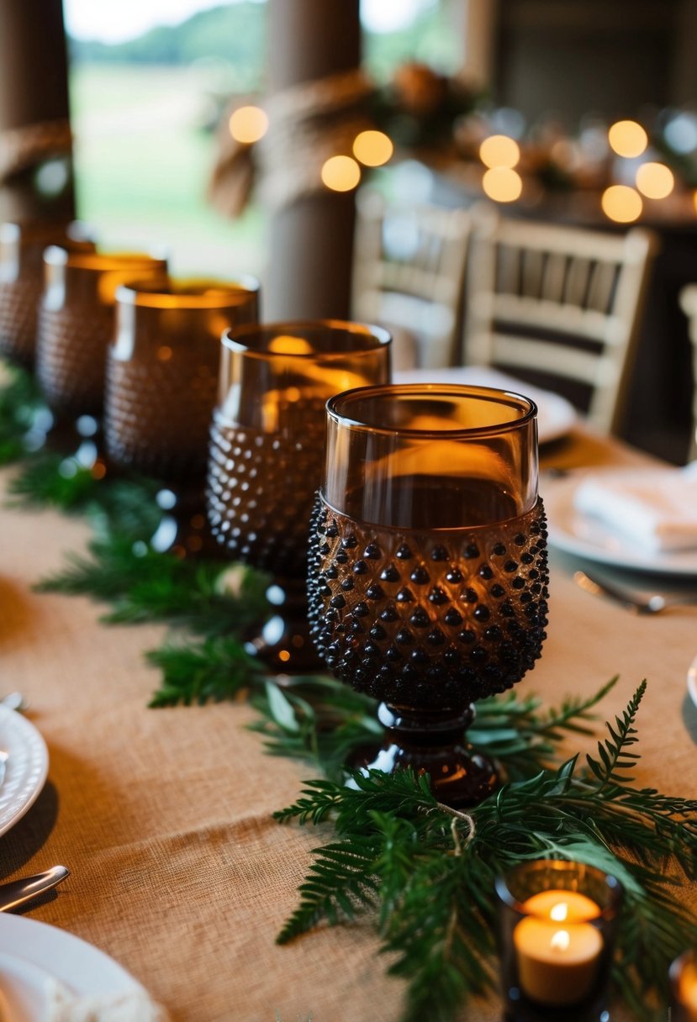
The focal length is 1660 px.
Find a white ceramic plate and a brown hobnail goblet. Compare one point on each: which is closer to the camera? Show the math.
White ceramic plate: at (483, 376), depth ≈ 115.8 cm
Brown hobnail goblet: at (430, 566), depth ≈ 61.1 cm
Depths: 61.1 < 115.8
Closer to the camera: brown hobnail goblet
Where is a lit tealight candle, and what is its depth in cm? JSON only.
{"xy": [557, 947], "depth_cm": 52.5}
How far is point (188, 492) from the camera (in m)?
0.885
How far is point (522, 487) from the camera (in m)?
0.622
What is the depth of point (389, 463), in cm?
61.1
